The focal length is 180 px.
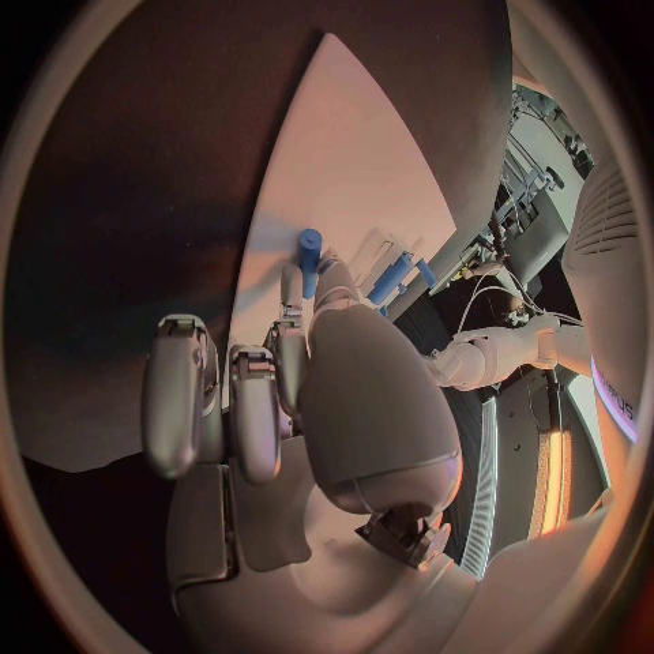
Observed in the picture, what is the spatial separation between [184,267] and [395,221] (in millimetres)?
170

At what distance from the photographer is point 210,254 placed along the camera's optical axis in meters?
0.09

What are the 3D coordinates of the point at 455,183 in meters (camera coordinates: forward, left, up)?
(0.158, -0.159, 0.137)

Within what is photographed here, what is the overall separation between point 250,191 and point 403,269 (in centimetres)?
15.4

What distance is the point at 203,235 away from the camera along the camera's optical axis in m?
0.07

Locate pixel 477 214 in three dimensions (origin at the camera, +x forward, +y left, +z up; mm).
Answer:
(313, -373, 215)

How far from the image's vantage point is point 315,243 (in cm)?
10.6

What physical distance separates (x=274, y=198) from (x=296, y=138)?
0.03 m

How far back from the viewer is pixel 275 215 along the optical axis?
0.291 ft

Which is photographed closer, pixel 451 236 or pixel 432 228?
pixel 432 228

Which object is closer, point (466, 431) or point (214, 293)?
point (214, 293)

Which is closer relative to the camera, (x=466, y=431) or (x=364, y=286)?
(x=364, y=286)

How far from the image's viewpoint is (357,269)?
0.17 meters

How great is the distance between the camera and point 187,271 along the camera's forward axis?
83mm

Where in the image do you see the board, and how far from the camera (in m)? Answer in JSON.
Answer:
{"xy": [348, 150], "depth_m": 0.079}

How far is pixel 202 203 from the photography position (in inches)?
2.52

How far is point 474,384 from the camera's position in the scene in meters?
0.30

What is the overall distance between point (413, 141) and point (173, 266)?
15.7 cm
